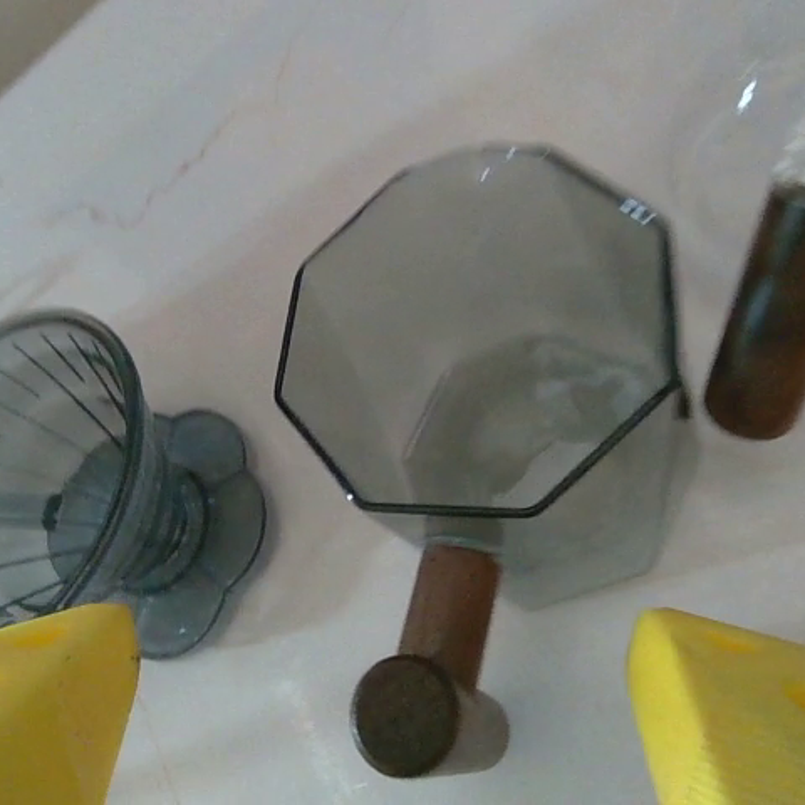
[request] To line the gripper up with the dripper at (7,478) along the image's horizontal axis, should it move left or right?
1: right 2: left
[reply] 2: left
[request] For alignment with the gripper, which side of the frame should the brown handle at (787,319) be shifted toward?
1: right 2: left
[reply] 2: left
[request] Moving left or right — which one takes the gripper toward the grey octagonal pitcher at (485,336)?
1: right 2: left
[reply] 1: right
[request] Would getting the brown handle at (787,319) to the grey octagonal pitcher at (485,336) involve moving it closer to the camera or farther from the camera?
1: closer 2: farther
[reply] 2: farther
